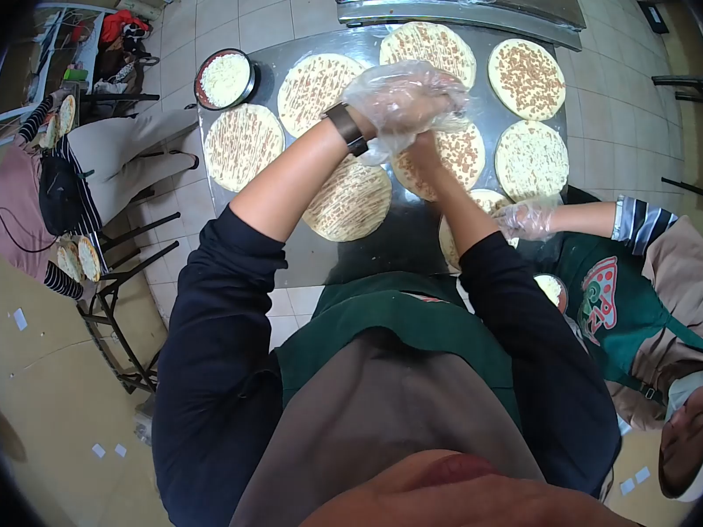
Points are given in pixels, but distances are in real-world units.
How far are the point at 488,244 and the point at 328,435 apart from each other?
34.4 cm

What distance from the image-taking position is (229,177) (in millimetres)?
548

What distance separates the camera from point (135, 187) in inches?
28.79

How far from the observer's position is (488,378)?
18.6cm

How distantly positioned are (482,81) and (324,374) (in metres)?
0.61

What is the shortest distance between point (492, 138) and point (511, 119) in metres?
0.07

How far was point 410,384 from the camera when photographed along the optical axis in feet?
0.57

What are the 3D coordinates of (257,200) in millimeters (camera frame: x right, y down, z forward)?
(-88, -58, 236)

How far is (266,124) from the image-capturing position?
50.0 cm

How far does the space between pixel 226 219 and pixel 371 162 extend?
0.35 meters

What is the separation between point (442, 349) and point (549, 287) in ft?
1.59

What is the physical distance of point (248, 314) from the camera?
239mm

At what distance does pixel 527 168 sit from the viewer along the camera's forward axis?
1.536 ft

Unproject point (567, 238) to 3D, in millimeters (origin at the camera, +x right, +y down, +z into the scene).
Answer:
(559, -64, 532)

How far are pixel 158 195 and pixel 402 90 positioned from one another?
5.880 ft

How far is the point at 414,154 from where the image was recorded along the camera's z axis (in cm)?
38.8

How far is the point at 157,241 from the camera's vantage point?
151.6 centimetres

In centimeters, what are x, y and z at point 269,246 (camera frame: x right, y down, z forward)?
(-8.8, -1.8, 27.9)
